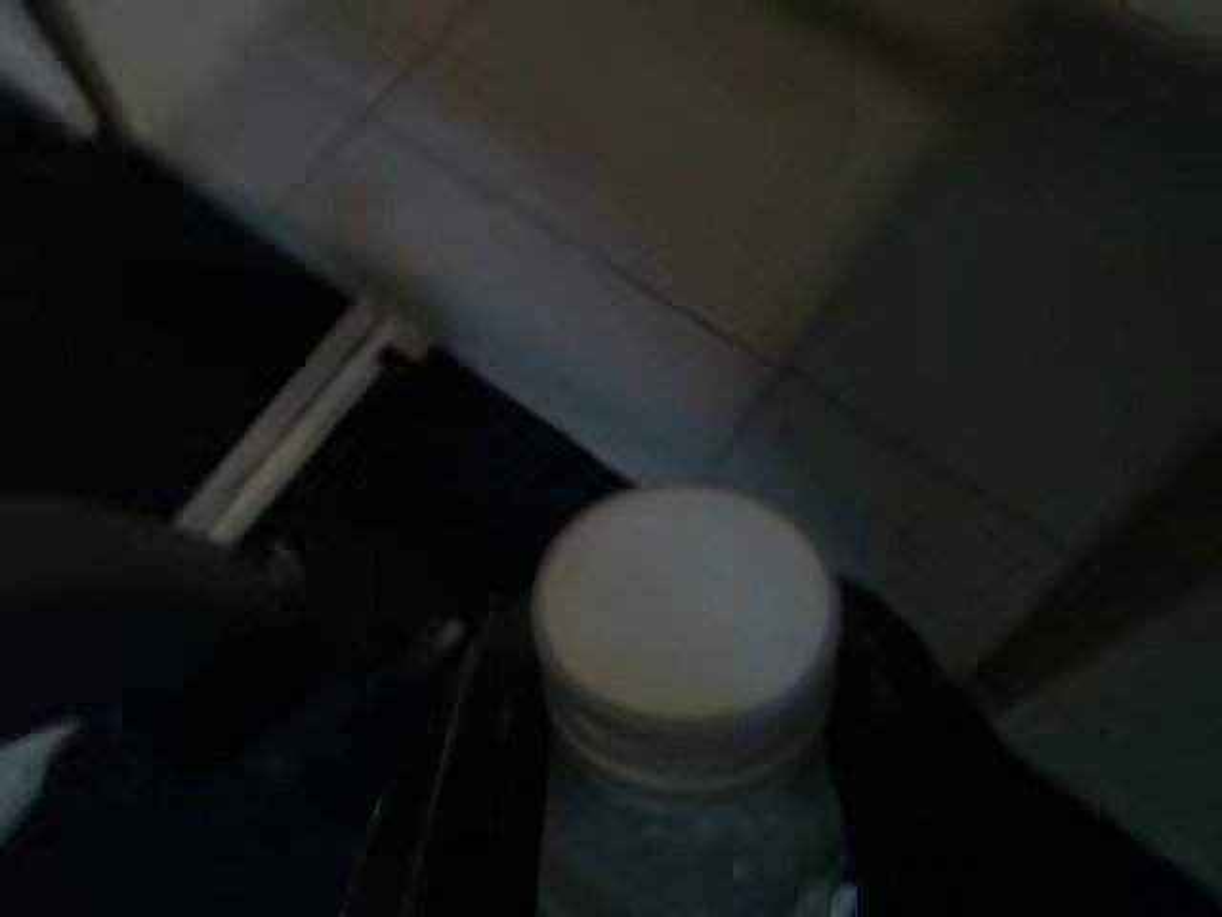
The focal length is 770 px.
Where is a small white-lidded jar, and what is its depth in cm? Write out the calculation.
Location: (690, 606)
Endpoints: (686, 490), (686, 791)
Apparent span = 791 - 490 = 301 px
Physical span ≈ 3.1 cm
Distance from the camera = focal length · physical span / apparent span = 770 · 3.1 / 301 = 7.9 cm
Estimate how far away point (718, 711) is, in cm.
6.9
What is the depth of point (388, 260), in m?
0.821
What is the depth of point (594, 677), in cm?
7.1
